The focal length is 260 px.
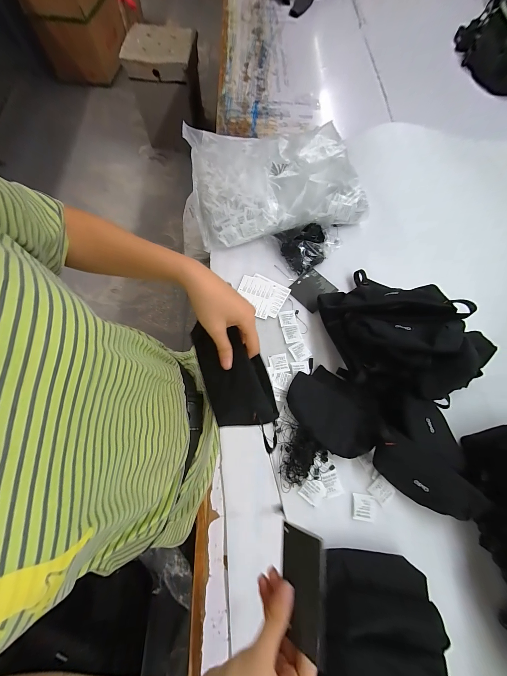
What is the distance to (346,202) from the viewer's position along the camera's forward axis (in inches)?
26.32

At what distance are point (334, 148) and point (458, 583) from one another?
1.020 metres

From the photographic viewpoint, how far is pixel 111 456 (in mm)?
224

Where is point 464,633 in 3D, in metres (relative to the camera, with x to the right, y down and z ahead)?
(0.350, 0.489, 0.425)

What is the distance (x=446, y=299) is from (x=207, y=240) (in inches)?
21.01

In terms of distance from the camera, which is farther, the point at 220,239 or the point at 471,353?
the point at 220,239

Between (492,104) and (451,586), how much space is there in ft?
5.779

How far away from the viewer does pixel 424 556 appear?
45.5 cm

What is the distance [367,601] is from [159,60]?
8.021 feet

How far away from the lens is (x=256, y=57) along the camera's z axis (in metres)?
1.082

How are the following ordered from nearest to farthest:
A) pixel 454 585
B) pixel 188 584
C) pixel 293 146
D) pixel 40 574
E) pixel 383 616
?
1. pixel 40 574
2. pixel 383 616
3. pixel 454 585
4. pixel 188 584
5. pixel 293 146

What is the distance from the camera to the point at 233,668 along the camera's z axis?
0.713ft

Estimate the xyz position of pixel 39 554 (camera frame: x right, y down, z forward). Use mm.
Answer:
(-133, 134, 159)

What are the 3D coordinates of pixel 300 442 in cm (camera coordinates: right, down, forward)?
(9.0, 20.0, 49.2)

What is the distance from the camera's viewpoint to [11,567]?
147 mm

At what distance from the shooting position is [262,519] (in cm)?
46.0

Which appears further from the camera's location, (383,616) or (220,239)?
(220,239)

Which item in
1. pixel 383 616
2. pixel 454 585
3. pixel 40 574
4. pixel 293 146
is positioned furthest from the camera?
pixel 293 146

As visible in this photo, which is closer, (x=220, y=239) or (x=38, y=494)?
(x=38, y=494)

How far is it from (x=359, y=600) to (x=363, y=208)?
80.4cm

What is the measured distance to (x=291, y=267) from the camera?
0.644 m

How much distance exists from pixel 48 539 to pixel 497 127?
1.901 meters

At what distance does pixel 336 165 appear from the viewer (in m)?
0.700
